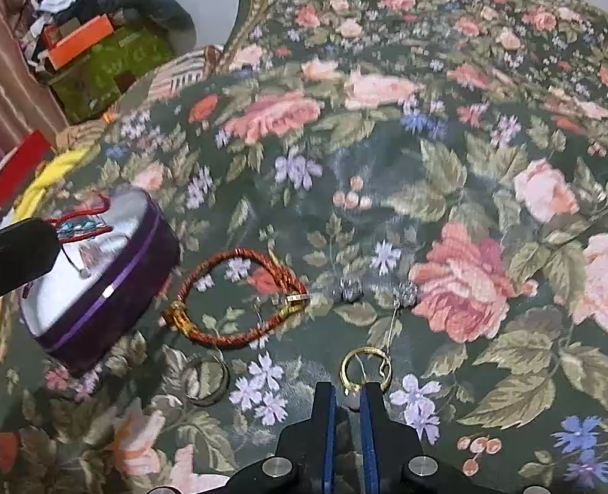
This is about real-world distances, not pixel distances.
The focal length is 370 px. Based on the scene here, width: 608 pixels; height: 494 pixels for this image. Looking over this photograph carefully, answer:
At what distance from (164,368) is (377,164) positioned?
141 mm

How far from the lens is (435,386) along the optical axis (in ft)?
0.404

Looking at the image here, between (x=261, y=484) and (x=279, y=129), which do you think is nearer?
(x=261, y=484)

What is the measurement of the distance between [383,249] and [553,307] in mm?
80

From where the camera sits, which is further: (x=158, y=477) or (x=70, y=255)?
(x=70, y=255)

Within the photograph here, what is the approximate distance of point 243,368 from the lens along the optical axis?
142 mm

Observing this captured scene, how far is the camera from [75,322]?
14.5 centimetres

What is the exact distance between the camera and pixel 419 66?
0.318m

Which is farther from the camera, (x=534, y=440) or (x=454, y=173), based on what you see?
(x=454, y=173)

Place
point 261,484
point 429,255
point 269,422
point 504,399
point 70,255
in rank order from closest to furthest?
1. point 261,484
2. point 504,399
3. point 269,422
4. point 429,255
5. point 70,255

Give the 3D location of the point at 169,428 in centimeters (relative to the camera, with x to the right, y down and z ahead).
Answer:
(-5.7, 7.1, 13.0)

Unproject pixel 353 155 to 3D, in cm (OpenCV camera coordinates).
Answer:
(2.5, -4.8, 18.6)

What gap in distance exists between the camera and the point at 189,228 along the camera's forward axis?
8.37 inches

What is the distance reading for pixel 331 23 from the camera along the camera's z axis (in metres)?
0.534

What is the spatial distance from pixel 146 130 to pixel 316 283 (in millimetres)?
239

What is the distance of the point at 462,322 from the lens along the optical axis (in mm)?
137

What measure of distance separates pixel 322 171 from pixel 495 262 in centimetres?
9.5

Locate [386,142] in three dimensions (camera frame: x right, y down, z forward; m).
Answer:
(0.042, -0.056, 0.186)

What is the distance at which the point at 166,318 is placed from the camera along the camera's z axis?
164 millimetres

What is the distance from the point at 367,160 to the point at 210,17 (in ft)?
5.427

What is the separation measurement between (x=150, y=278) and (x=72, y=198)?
166 mm

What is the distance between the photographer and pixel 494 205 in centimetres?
16.0

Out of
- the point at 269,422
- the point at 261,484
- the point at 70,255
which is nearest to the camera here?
the point at 261,484
